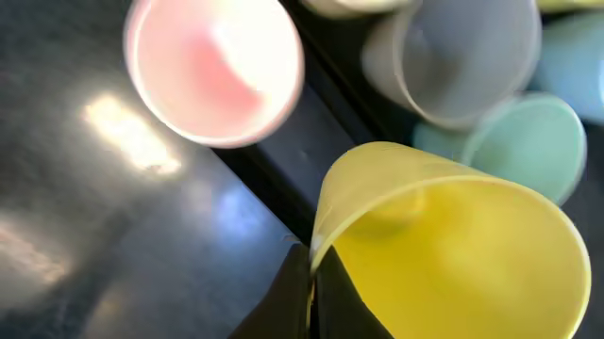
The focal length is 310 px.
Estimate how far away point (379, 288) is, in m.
0.136
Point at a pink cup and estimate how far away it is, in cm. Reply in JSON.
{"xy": [214, 107], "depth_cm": 15.4}
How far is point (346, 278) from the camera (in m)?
0.079
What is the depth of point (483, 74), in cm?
18.2
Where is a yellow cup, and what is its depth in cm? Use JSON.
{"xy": [462, 250], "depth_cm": 13.2}
